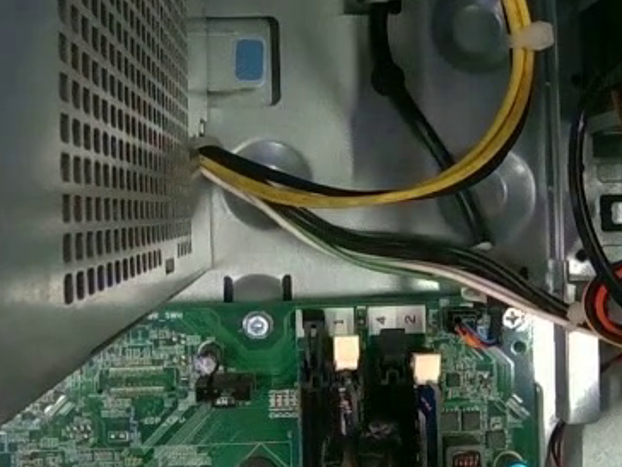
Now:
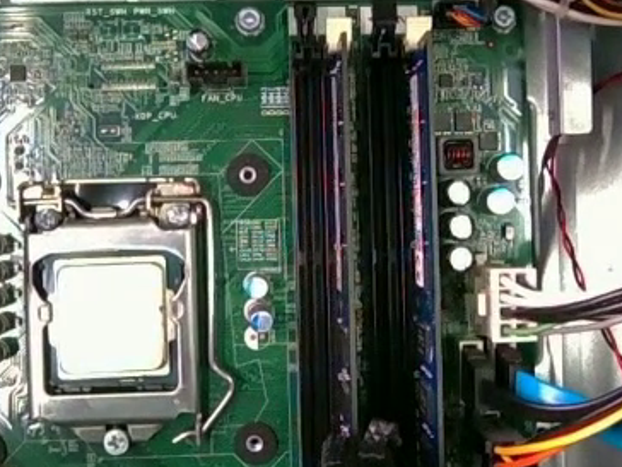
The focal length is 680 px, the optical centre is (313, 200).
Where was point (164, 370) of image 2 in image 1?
out of view
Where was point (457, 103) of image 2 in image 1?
[464, 402]
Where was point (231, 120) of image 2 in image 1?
[240, 423]
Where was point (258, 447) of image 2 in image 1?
out of view
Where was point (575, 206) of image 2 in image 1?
out of view
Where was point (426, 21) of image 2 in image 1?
[435, 359]
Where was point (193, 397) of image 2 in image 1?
out of view
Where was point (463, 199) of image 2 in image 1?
out of view
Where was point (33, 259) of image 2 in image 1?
out of view
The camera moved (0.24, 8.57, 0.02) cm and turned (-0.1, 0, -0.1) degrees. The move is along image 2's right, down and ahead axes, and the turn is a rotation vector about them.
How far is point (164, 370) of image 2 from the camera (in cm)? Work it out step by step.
Same point in image 1: out of view, so can't triangulate
Depth by eye ≈ 18.4 cm
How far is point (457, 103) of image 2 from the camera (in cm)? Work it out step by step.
Same point in image 1: (464, 402)
Lens distortion: small
Corrected for the turn = (464, 402) rotated by (0.1, 0, 0.1) degrees = (464, 401)
Shift in y = 401 - 103 = 298 px
Pixels from centre = 401 - 200 = 201 px
Depth = (focal length * move down - pixels from centre * move ahead) / shift = (680 * 8.57 - 201 * 0.02) / 298 = (5827.6 - 4.02) / 298 = 5823.58 / 298 = 19.5 cm
